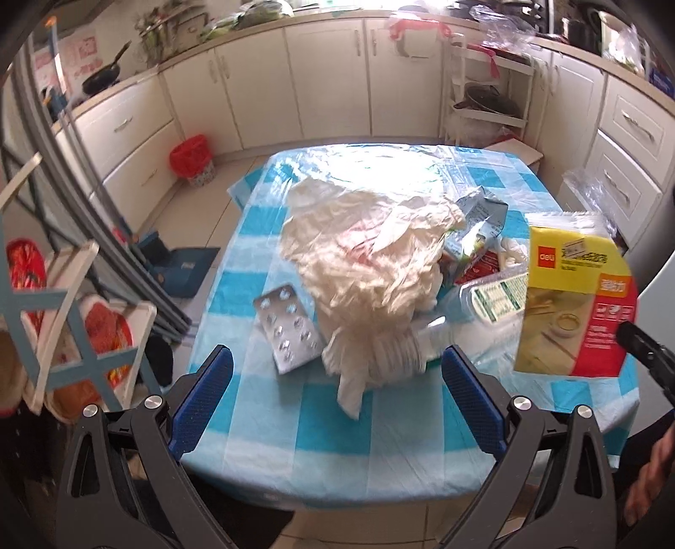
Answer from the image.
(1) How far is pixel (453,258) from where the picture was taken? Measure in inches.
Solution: 8 inches.
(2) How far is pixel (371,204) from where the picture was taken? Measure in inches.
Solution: 9 inches.
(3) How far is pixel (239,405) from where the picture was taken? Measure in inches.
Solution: 7 inches.
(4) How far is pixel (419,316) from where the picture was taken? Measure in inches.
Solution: 7 inches.
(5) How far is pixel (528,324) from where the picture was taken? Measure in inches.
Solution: 6 inches.
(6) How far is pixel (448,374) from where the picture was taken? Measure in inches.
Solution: 4 inches.
